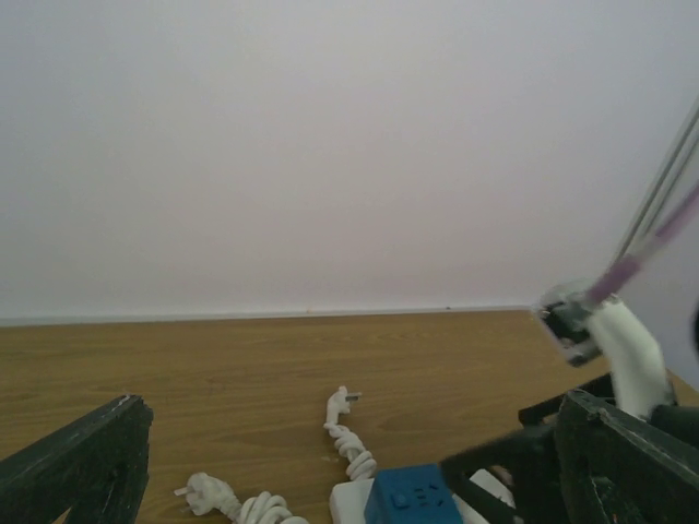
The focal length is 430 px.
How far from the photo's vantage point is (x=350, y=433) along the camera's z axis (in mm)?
467

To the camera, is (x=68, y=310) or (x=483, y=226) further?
(x=483, y=226)

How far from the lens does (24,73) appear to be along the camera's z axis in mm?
457

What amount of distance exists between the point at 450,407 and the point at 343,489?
0.214 meters

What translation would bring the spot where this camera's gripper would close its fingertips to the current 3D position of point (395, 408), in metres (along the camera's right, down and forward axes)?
(0.060, 0.147, 0.450)

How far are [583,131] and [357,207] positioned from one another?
399 millimetres

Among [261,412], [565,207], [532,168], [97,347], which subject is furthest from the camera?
[565,207]

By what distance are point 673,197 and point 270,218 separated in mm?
737

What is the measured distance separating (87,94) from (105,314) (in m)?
0.307

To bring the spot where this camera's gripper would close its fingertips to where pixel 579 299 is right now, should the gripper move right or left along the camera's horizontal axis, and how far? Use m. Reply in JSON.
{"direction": "right", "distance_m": 0.115}

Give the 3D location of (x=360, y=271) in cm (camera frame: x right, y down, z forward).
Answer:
(2.2, 0.8, 71.6)

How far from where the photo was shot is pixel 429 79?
58.5cm

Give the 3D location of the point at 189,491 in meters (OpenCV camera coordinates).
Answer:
(-0.146, 0.207, 0.390)

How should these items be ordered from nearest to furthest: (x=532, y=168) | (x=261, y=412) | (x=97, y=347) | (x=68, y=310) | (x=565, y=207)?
(x=261, y=412)
(x=97, y=347)
(x=68, y=310)
(x=532, y=168)
(x=565, y=207)

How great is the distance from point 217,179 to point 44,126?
200 mm

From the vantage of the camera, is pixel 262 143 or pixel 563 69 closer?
pixel 262 143

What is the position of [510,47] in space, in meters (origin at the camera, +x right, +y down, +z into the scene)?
(0.227, -0.307, 0.594)

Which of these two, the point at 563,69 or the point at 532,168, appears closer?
the point at 563,69

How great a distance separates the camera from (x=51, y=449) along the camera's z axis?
68 millimetres

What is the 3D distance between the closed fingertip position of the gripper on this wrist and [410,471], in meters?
0.309

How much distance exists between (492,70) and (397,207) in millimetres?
236

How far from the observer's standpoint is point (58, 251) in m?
0.562

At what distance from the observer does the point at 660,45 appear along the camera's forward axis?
2.161 ft

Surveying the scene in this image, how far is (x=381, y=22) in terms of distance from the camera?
0.531 m

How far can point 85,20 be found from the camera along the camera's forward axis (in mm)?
449

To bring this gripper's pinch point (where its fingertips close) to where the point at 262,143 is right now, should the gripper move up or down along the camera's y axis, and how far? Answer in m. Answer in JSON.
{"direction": "up", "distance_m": 0.197}

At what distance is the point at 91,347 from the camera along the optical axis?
0.545 metres
